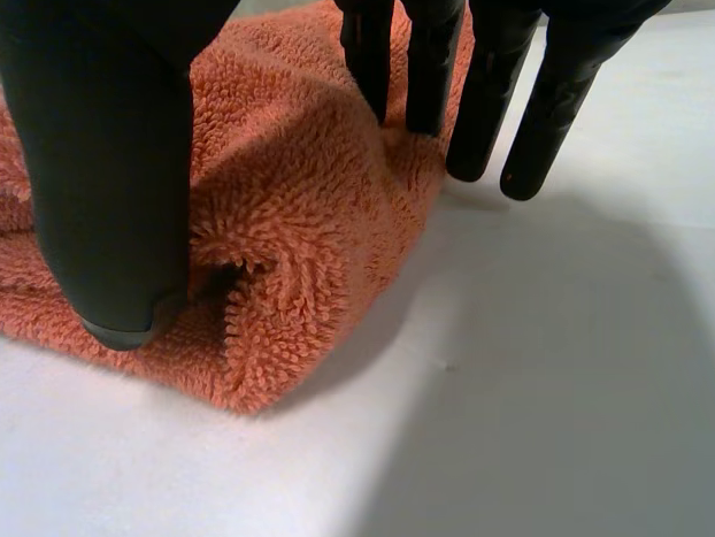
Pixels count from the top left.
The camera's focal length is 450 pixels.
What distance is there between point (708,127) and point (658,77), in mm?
Somewhere around 89mm.
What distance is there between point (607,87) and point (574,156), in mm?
Somewhere around 106mm.
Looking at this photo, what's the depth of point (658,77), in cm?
Somewhere near 26.0cm.
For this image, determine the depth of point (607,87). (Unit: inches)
10.1in from the camera.
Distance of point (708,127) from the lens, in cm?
Point (708,127) sits about 19.1cm away.
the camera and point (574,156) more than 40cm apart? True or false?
False.
